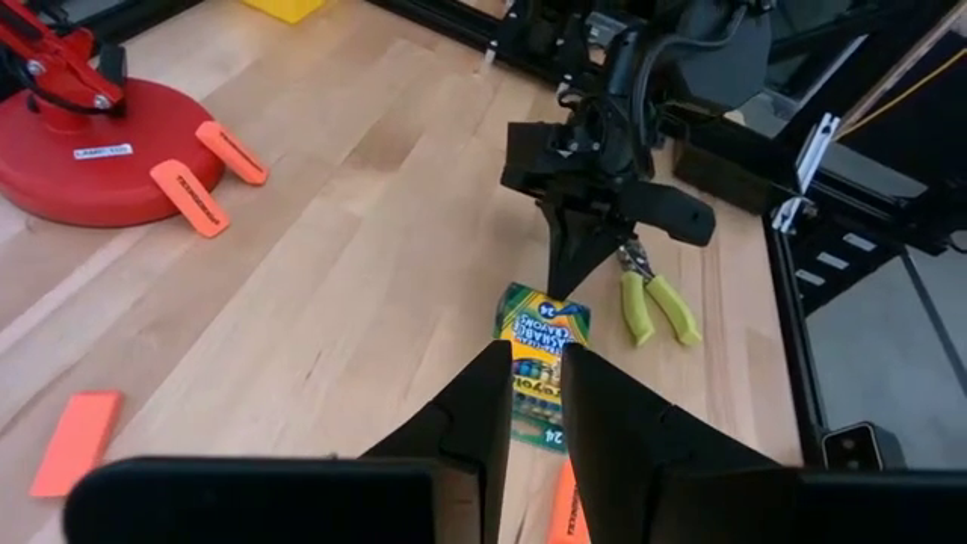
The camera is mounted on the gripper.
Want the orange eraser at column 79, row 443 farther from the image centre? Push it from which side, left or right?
right

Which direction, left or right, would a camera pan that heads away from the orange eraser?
right

